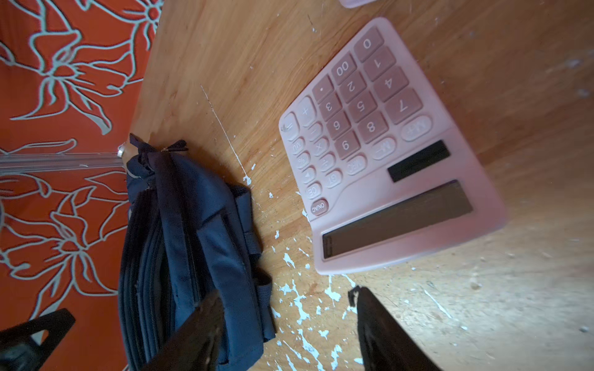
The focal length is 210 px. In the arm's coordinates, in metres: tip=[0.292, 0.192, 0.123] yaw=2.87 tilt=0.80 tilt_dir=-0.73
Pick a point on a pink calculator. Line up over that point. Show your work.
Pink calculator: pixel (385, 154)
Where the gripper would land: (353, 245)
Gap right in the image ≈ 0.013 m
Gap up in the image ≈ 0.059 m
Image right, in the arm's axes = (cos(yaw), sin(yaw)) = (cos(2.87), sin(2.87)) = (-0.963, 0.268)
Image up, in the arm's axes = (-sin(yaw), cos(yaw)) = (-0.268, -0.963)
Move = gap right * image right + gap up * image up = 0.013 * (-0.963, 0.268) + 0.059 * (-0.268, -0.963) = (-0.028, -0.053) m
Goal = tip + move = (0.292, 0.192) + (-0.028, -0.053) = (0.264, 0.139) m
Length of the move = sqrt((-0.028)^2 + (-0.053)^2) = 0.060 m
Lined up already (within 0.02 m)? 0.060 >= 0.02, so no
